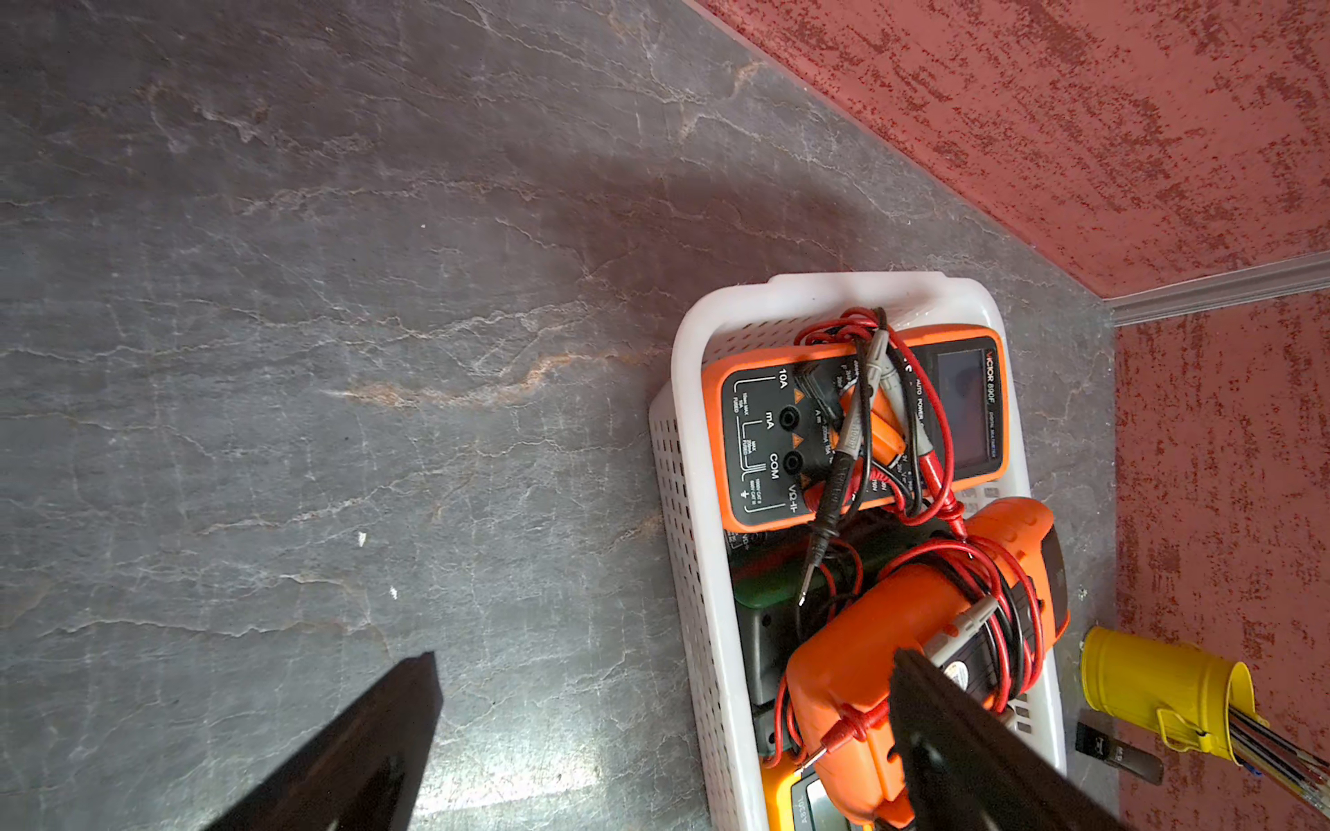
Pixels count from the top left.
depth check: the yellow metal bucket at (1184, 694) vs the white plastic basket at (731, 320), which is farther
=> the yellow metal bucket
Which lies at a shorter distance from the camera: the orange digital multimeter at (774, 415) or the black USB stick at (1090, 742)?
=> It's the orange digital multimeter.
